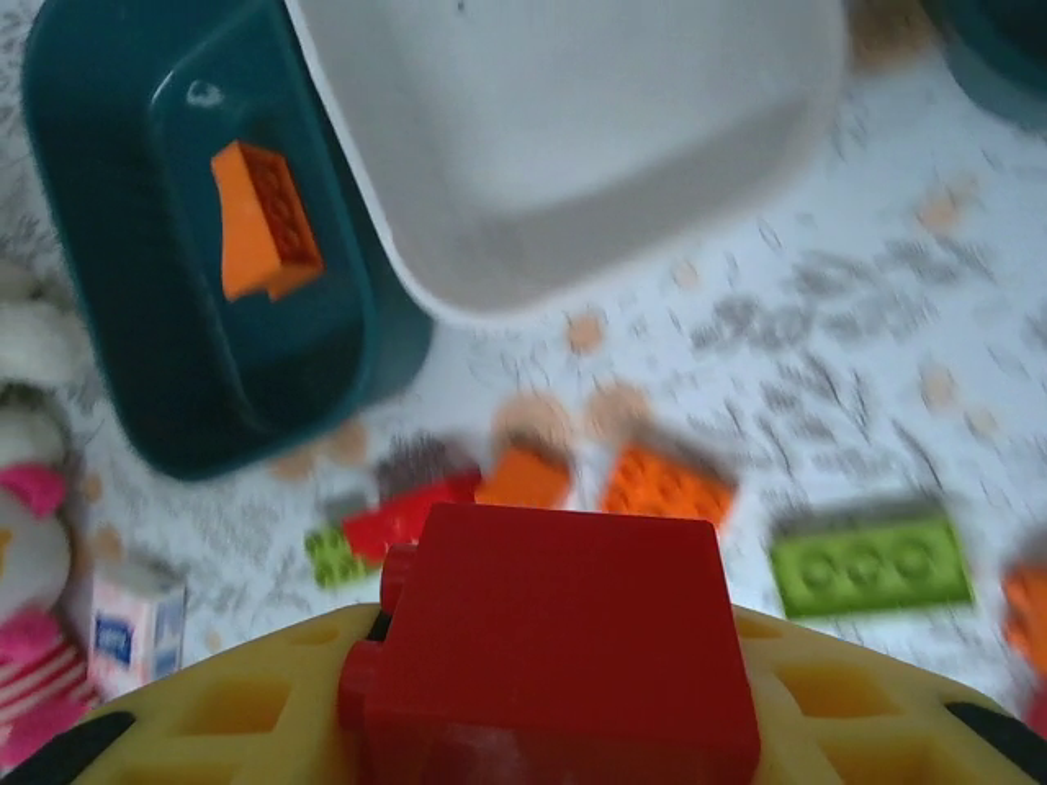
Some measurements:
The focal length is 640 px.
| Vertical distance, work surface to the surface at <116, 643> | 3 cm |
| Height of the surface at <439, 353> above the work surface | 0 cm |
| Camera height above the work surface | 27 cm |
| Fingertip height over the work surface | 18 cm |
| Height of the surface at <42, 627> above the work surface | 4 cm |
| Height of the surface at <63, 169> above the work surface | 6 cm |
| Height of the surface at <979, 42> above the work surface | 6 cm |
